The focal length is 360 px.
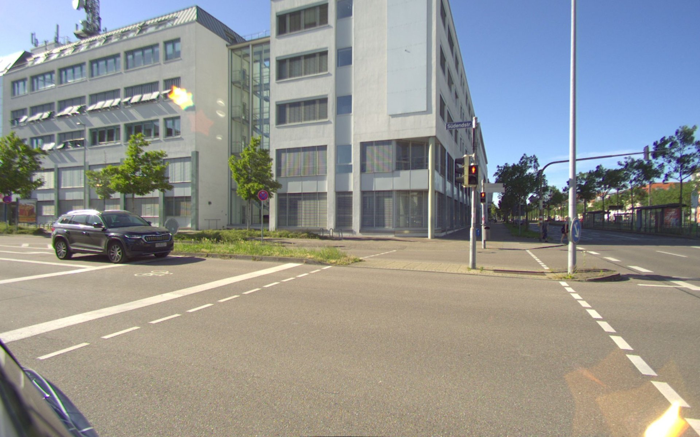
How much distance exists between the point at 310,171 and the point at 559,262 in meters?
22.2

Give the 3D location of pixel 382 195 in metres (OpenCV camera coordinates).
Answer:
(2.69, -1.55, 26.10)

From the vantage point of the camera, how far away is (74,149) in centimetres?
3983

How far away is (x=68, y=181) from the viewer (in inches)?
1569

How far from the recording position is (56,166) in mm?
40691

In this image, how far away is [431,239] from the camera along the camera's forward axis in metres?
24.5

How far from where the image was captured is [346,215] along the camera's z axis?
27148mm

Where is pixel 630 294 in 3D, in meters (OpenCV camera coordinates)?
(5.43, 1.42, 6.90)

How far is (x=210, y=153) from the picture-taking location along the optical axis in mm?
34335

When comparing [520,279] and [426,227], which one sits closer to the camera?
[520,279]

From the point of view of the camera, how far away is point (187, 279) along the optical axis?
29.0 feet

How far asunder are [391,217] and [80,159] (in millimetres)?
34802

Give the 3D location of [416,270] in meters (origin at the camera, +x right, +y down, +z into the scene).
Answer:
(1.99, 1.43, 10.11)

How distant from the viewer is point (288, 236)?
24295 mm

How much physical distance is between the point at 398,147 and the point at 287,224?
10.8 m

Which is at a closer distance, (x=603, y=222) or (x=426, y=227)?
(x=426, y=227)

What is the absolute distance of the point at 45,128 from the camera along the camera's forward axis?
41.5 metres

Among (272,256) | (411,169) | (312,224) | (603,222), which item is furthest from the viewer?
(603,222)

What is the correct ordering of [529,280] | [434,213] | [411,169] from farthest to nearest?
[411,169] > [434,213] > [529,280]

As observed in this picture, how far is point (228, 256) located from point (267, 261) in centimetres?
166

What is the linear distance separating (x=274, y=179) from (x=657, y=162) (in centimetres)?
3238

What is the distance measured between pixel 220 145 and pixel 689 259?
113ft

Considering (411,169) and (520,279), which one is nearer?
(520,279)
